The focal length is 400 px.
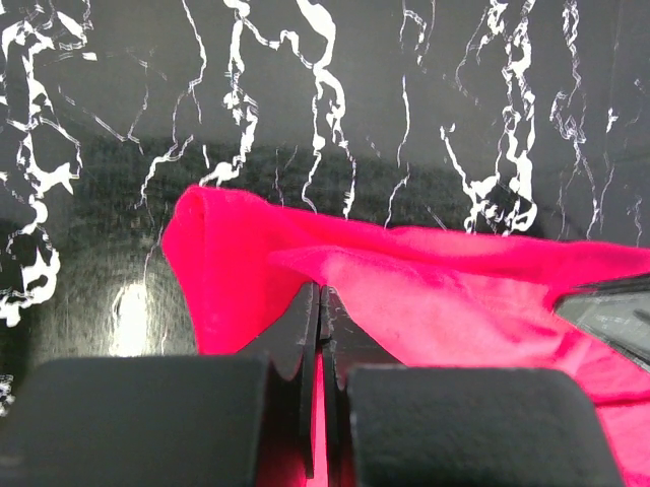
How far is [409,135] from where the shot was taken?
9.53 inches

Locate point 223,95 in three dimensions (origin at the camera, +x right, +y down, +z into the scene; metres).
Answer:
(-0.056, -0.083, 0.215)

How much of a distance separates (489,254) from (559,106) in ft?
0.385

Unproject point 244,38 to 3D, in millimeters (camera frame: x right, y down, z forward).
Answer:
(-45, -115, 216)

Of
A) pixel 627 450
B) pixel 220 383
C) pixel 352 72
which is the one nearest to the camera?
pixel 220 383

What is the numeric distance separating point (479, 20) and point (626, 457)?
32.5 centimetres

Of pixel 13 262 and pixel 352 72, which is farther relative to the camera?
pixel 352 72

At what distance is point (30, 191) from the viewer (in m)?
0.196

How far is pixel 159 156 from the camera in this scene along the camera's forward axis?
209 millimetres

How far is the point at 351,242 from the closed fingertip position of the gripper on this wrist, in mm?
82

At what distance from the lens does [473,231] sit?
25.6 cm

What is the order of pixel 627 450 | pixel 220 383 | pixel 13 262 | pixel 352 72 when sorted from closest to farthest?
pixel 220 383 < pixel 13 262 < pixel 352 72 < pixel 627 450

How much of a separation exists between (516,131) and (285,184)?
0.158 meters

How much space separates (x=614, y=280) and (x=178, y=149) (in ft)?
0.818

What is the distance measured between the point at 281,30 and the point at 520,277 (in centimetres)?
20.8

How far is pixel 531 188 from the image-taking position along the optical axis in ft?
0.869

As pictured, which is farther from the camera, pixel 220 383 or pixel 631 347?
pixel 631 347

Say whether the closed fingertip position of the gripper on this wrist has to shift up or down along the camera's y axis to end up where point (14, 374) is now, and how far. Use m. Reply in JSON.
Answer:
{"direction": "down", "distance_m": 0.045}

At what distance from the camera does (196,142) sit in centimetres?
21.3

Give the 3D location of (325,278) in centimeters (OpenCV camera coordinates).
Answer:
(-0.1, 1.5, 19.6)

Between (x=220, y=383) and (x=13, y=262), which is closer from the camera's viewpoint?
(x=220, y=383)

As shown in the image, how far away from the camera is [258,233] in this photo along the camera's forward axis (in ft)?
0.680

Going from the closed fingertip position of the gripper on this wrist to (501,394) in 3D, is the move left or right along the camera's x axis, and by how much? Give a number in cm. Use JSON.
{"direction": "right", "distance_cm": 1.6}

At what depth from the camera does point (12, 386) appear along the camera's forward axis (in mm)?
198

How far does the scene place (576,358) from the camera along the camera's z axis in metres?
0.250

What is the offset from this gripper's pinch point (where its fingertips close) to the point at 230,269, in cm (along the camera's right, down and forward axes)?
(-4.8, -0.8, 5.7)

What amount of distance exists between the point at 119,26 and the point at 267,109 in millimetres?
85
